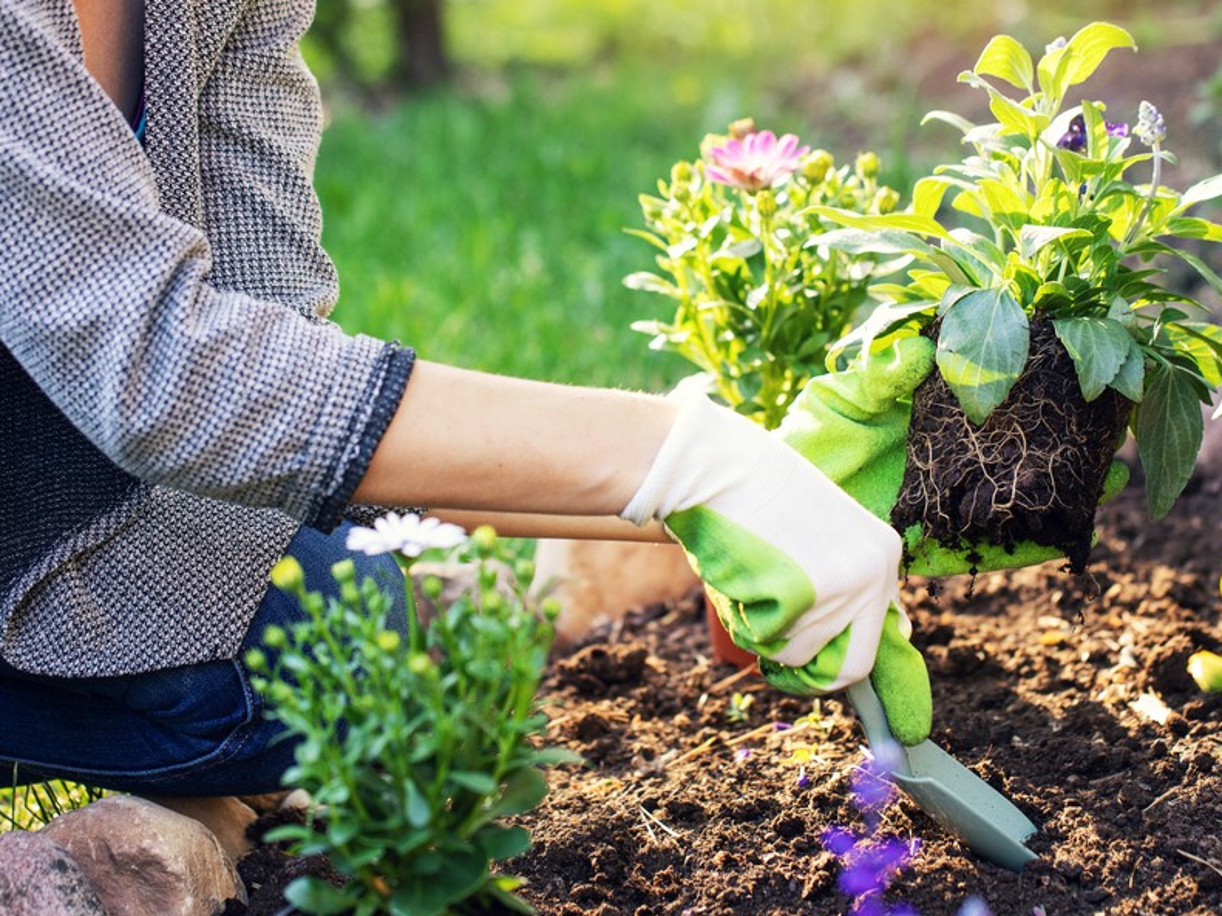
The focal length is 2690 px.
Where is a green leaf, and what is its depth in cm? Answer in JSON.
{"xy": [1168, 436], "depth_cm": 123.6}
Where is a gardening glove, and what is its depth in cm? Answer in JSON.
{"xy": [782, 558], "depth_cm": 112.9}
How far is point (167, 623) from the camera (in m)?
1.25
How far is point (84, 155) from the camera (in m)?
1.08
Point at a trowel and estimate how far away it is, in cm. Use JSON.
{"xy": [947, 788], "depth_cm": 120.4}
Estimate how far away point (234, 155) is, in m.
1.29
